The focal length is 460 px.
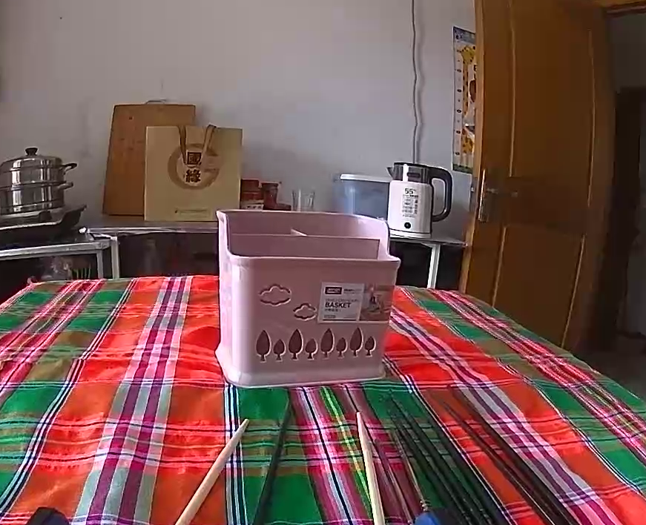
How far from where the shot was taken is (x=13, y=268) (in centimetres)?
122.0

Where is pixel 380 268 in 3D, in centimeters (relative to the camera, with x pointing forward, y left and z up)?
(38.3, -4.8, -0.4)

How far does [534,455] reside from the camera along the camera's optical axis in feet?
0.971

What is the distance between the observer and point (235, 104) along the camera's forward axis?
166.9 cm

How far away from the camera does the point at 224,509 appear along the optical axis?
212mm

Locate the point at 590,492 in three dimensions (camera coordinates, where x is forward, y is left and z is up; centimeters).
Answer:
(25.3, -19.8, -14.3)

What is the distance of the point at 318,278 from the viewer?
36.5 cm

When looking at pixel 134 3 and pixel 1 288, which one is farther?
pixel 134 3

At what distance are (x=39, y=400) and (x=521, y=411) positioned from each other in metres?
0.403

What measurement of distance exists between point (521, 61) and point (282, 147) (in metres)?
0.977

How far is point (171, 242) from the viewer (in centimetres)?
156.3

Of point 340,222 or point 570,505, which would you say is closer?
point 570,505

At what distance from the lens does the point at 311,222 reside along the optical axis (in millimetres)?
452

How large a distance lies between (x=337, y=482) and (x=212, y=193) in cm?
130.0

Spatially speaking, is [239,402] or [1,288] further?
[1,288]

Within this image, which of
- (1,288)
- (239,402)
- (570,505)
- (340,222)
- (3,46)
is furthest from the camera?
(3,46)

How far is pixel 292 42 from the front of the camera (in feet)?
5.514

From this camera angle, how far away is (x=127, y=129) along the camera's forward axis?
1543 mm

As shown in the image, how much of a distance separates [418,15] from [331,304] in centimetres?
185.1

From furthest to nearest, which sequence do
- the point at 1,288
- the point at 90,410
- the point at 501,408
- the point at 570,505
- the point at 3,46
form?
the point at 3,46 > the point at 1,288 > the point at 501,408 > the point at 90,410 > the point at 570,505

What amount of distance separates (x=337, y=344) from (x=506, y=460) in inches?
6.73

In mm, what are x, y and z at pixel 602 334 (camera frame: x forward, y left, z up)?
(2912, -2094, -369)

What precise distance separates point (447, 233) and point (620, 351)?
2.454 m
